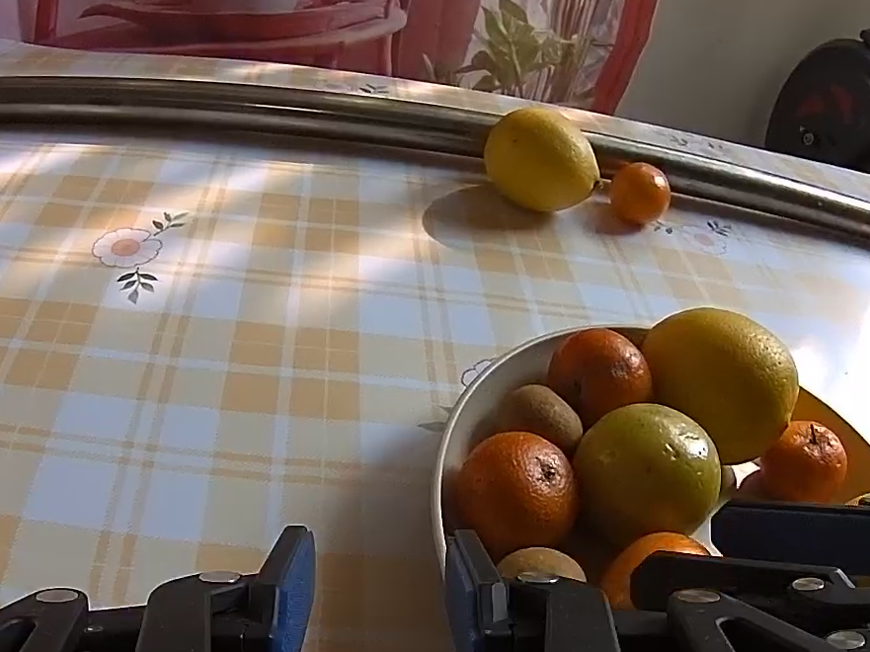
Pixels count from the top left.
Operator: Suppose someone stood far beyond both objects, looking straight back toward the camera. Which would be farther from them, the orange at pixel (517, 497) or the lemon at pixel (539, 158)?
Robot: the orange
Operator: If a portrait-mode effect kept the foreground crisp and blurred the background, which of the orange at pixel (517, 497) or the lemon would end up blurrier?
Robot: the lemon
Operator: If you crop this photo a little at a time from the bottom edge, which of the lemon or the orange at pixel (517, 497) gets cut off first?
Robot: the orange
